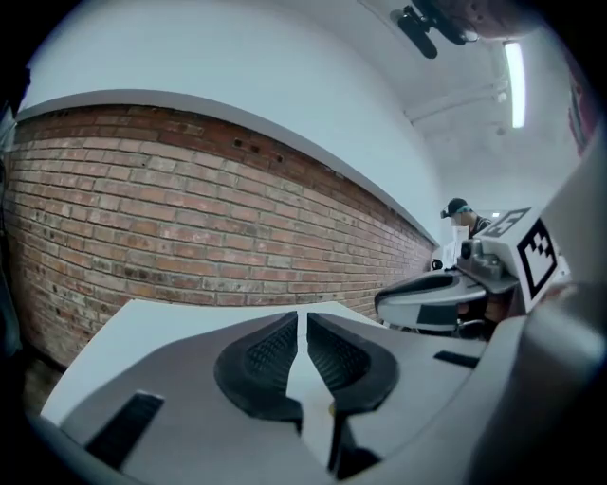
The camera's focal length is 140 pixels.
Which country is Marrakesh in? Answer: Marrakesh is in Morocco.
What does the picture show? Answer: A fisheye view from a gripper in a room with a red brick wall, with marked equipment and a person in a cap off to the right.
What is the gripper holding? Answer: Nothing that can be seen
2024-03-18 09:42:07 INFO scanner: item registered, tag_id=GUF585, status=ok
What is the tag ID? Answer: The tag ID is GUF585.
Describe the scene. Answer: A wide fisheye view looks past a gripper with dark, textured fingers toward a long brick wall with a white surface above it. On the right there is similar-looking equipment with black-and-white square markers, and someone in a dark cap is partly visible behind it. A bright tube light hangs from the pale ceiling.
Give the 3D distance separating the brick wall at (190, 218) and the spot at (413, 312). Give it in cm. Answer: About 64.2 cm
